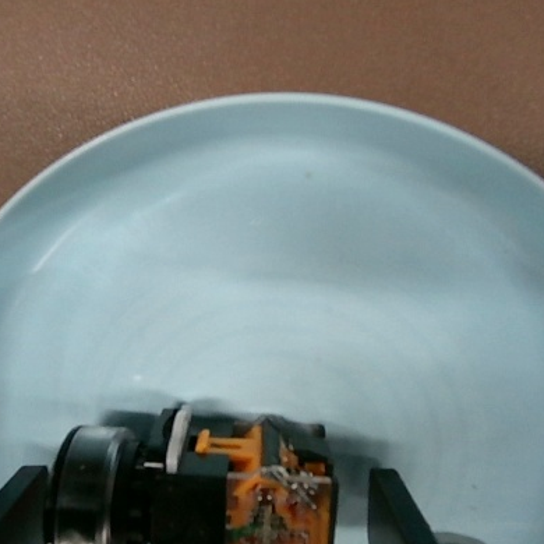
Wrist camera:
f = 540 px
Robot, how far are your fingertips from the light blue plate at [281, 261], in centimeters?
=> The fingertips are 7.9 cm from the light blue plate at [281, 261].
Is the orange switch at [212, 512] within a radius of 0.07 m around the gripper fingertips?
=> Yes.
